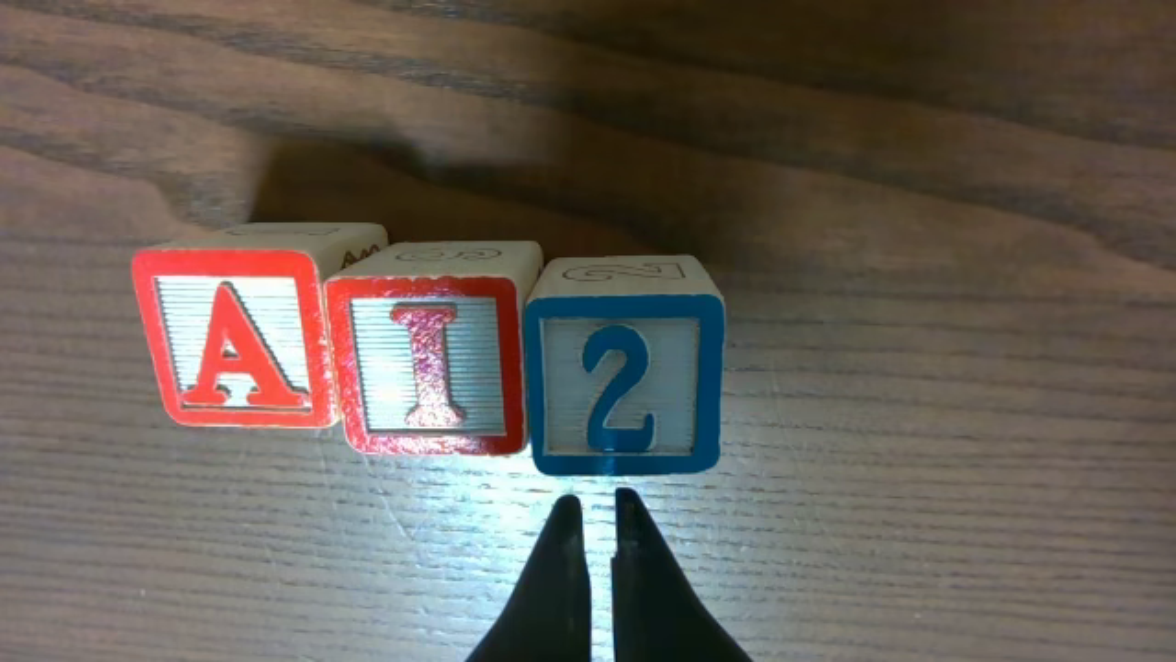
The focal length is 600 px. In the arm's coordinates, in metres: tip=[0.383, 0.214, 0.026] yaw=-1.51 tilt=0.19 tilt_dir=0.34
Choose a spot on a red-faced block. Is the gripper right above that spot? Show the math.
Red-faced block: at (427, 302)
Going straight down, the gripper lands at: (591, 452)
Gap right in the picture ≈ -0.024 m
Gap up in the picture ≈ 0.039 m
Picture right, in the arm's axes = (cos(yaw), sin(yaw)) = (cos(-1.51), sin(-1.51)) = (0.061, -0.998)
Picture up, in the arm's axes = (-sin(yaw), cos(yaw)) = (0.998, 0.061)
Move = gap right * picture right + gap up * picture up = -0.024 * (0.061, -0.998) + 0.039 * (0.998, 0.061) = (0.037, 0.026) m
Target = tip + move = (0.383, 0.214) + (0.037, 0.026) = (0.420, 0.240) m
Length of the move = sqrt(0.037^2 + 0.026^2) = 0.045 m
Lined up (within 0.02 m)? 0.045 >= 0.02, so no
